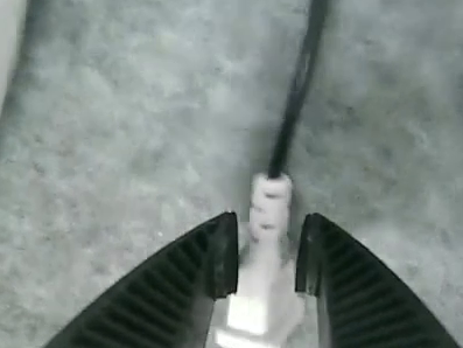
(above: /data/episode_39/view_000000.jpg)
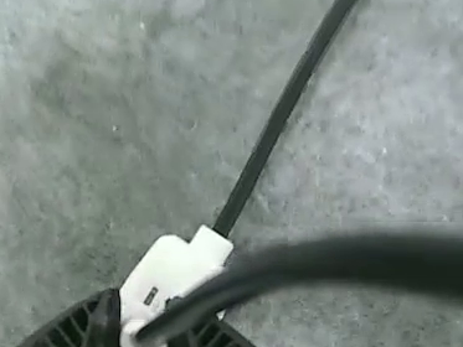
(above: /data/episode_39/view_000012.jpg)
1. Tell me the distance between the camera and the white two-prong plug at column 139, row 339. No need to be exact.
12 centimetres.
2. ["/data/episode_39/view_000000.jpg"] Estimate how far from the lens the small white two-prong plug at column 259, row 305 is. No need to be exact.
13 centimetres.
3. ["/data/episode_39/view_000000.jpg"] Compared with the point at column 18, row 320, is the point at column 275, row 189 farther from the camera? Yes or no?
No.
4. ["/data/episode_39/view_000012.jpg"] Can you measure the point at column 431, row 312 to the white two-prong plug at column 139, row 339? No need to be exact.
10 centimetres.
